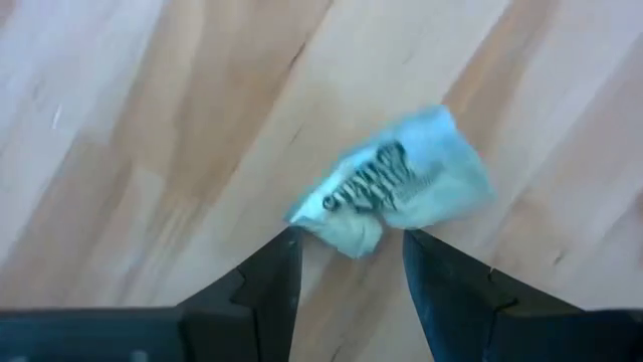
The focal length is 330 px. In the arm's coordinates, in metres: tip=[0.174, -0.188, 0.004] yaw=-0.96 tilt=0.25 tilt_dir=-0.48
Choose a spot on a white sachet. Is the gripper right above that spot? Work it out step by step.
White sachet: pixel (409, 179)
Where the gripper would land: (354, 241)
Offset right in the picture: about 0.017 m
Offset up in the picture: about 0.021 m
Picture right, in the arm's axes = (cos(yaw), sin(yaw)) = (cos(-0.96), sin(-0.96)) = (0.574, -0.819)
Picture up, in the arm's axes = (-sin(yaw), cos(yaw)) = (0.819, 0.574)
Move = offset right * picture right + offset up * picture up = 0.017 * (0.574, -0.819) + 0.021 * (0.819, 0.574) = (0.027, -0.002) m
New position = tip + move = (0.174, -0.188) + (0.027, -0.002) = (0.201, -0.190) m
Length of the move = sqrt(0.027^2 + (-0.002)^2) = 0.027 m
Lined up (within 0.02 m)? 0.027 >= 0.02, so no
